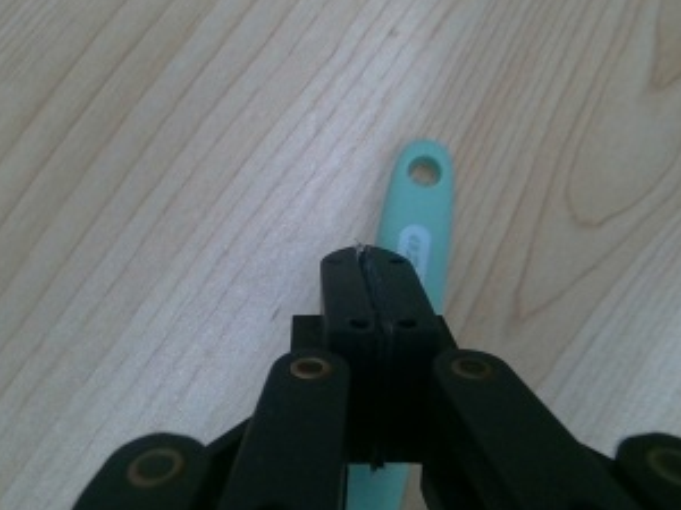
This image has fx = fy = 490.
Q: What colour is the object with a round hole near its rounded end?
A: Teal, a light blue-green
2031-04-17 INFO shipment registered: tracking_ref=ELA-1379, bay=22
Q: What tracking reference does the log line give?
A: The tracking reference is ELA-1379.
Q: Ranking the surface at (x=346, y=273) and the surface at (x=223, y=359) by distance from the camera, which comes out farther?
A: In this photo, of the surface at (x=346, y=273) and the surface at (x=223, y=359), the more distant one is the surface at (x=223, y=359).
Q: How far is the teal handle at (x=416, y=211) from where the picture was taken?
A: The image puts the teal handle at (x=416, y=211) at a depth of 106 millimetres.
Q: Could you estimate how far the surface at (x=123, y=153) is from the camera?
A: In camera coordinates, the surface at (x=123, y=153) has a depth of 125 millimetres.
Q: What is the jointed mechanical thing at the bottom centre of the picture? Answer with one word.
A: Gripper
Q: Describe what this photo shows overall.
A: A black robot gripper with its fingers closed reaches in from the bottom of the picture. Partly hidden beneath it is a teal handle-like object with a hole in its end and a pale oval label. They are seen against a light wood-grain surface.
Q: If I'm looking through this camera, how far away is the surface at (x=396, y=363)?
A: The camera is separated from the surface at (x=396, y=363) by 79 millimetres.
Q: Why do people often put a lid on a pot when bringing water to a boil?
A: A lid keeps the heat in, so the water boils sooner.
